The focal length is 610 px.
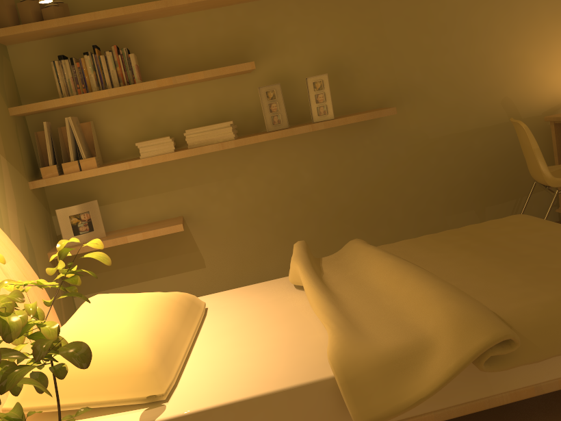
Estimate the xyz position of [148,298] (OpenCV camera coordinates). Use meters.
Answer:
(-0.47, 0.31, 2.17)

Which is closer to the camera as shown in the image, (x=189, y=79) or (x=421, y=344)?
(x=421, y=344)

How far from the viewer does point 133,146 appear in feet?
11.8

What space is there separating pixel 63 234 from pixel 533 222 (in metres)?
2.42

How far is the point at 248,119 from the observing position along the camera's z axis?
12.1 feet

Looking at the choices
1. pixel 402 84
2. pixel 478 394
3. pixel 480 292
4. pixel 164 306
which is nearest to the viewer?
pixel 478 394

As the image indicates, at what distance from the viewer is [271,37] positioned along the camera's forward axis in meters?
3.63

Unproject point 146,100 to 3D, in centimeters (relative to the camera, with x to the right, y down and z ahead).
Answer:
(-79, -65, 358)

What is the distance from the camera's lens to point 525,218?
267cm

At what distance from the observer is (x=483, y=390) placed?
1716 mm

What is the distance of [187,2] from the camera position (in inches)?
128

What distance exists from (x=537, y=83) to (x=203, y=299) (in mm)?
2679

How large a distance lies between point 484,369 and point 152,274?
8.28ft

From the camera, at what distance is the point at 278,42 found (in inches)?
143

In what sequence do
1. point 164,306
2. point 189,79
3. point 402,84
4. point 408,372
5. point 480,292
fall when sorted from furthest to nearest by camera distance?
point 402,84 > point 189,79 > point 164,306 > point 480,292 > point 408,372

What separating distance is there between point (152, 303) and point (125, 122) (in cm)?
175

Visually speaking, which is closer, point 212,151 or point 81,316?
point 81,316

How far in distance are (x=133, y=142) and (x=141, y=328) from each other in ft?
6.33

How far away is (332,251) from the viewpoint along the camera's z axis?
388 centimetres

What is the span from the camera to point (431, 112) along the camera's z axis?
3843 millimetres

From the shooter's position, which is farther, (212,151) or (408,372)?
(212,151)

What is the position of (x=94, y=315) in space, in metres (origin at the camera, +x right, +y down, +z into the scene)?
(-0.62, 0.35, 2.02)

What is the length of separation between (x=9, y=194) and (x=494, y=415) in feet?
7.63
